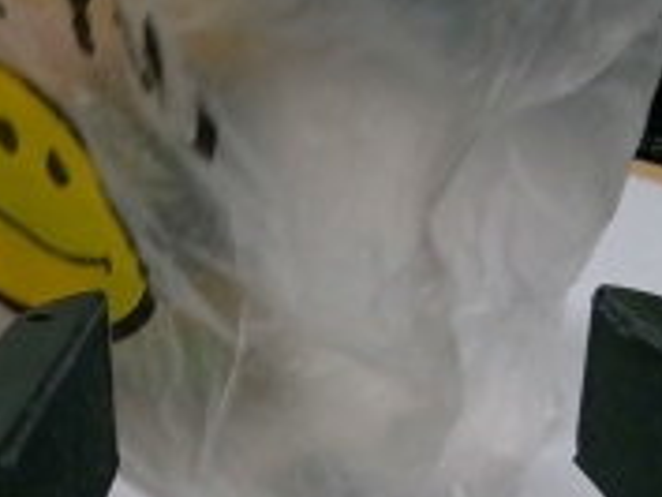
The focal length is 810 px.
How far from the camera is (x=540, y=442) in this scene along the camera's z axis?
12.37 inches

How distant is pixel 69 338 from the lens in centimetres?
8.8

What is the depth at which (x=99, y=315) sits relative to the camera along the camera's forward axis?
96 millimetres

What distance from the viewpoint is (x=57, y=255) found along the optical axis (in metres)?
0.266

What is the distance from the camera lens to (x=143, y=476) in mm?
293

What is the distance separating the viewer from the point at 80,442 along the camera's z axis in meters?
0.085
